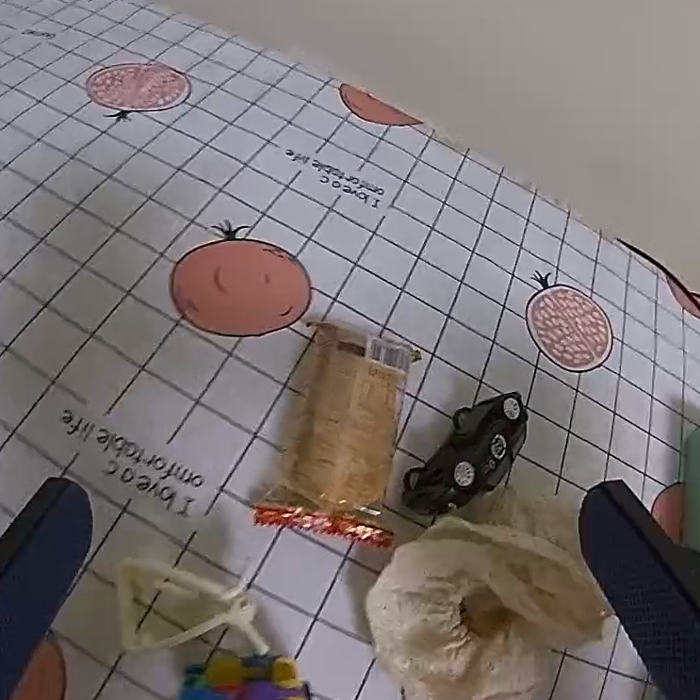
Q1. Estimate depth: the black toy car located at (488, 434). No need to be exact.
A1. Maybe 24 centimetres.

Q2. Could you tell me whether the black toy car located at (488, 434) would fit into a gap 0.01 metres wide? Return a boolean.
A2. False

